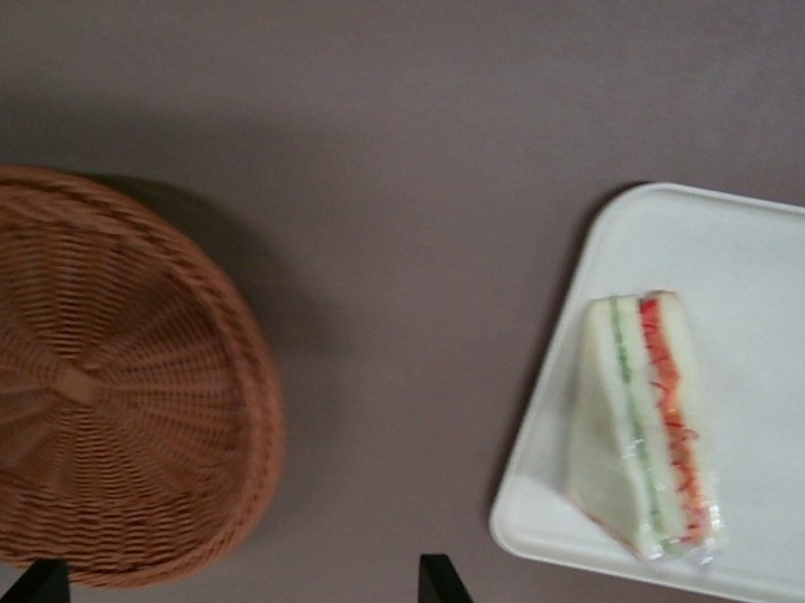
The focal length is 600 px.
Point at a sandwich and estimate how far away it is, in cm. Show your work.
Pixel: (644, 428)
Opposite edges: (567, 444), (703, 423)
Size in pixels = sqrt((703 - 567)^2 + (444 - 423)^2) = 138 px
True size ≈ 8.3 cm
Distance from the camera = focal length * true size / size in pixels = 600 * 8.3 / 138 = 36.1 cm
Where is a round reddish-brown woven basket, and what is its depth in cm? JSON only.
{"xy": [56, 375], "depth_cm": 41.0}
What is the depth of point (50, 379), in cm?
41.2
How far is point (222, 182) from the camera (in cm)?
35.9
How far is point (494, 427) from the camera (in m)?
0.41
